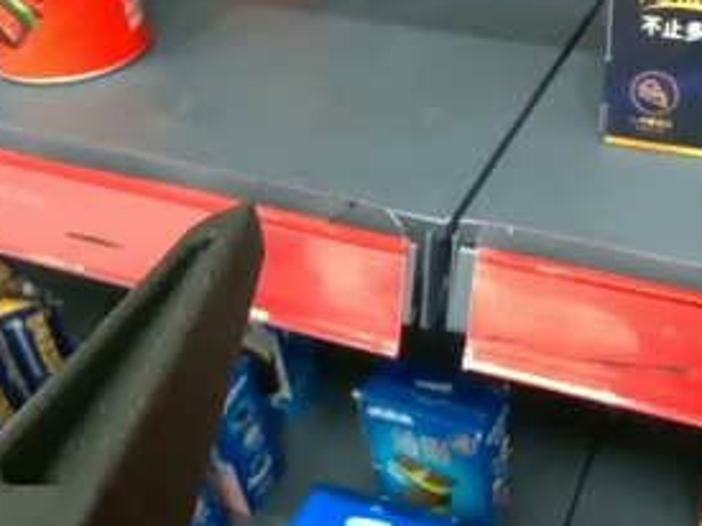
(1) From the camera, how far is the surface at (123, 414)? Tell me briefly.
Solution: Close to 8.8 centimetres.
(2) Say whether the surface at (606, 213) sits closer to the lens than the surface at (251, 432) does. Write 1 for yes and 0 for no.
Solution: 1
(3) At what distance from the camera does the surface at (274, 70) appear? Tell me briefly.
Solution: I'd estimate 38.7 centimetres.
